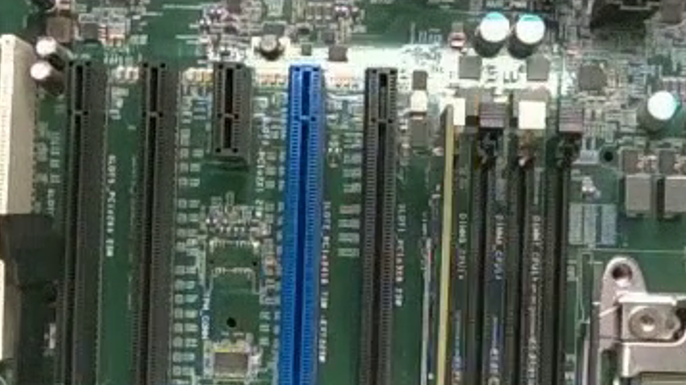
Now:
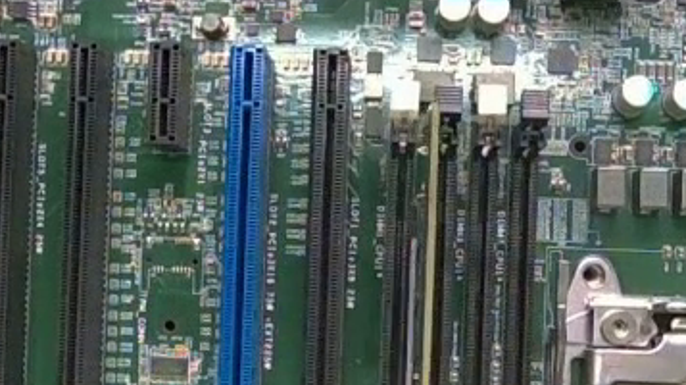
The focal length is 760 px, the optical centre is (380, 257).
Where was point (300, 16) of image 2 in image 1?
[350, 36]
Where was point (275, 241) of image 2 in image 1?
[329, 244]
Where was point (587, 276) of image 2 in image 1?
[615, 275]
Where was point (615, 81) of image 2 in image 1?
[641, 96]
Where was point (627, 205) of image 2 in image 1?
[652, 210]
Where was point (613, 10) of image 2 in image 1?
[639, 31]
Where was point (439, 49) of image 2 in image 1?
[478, 67]
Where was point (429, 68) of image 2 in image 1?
[470, 84]
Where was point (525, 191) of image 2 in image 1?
[559, 198]
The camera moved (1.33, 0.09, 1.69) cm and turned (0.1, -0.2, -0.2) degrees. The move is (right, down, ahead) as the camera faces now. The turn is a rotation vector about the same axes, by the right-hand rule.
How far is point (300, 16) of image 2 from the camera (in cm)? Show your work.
Match in image 1: (350, 36)
Lens distortion: small
Without the rotation = (350, 36) rotated by (-0.1, 0.2, 0.2) degrees = (353, 37)
Shift in x = 353 - 300 = 53 px
Pixels from centre = 353 - 380 = -27 px
Depth = (focal length * move right - pixels from centre * move ahead) / shift = (760 * 1.33 - (-27) * 1.69) / 53 = (1010.8 - (-45.63)) / 53 = 1056.43 / 53 = 19.9 cm
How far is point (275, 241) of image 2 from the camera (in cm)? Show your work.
Match in image 1: (329, 244)
Lens distortion: small
Without the rotation = (329, 244) rotated by (-0.1, 0.2, 0.2) degrees = (332, 245)
Shift in x = 332 - 275 = 57 px
Pixels from centre = 332 - 380 = -48 px
Depth = (focal length * move right - pixels from centre * move ahead) / shift = (760 * 1.33 - (-48) * 1.69) / 57 = (1010.8 - (-81.12)) / 57 = 1091.92 / 57 = 19.2 cm
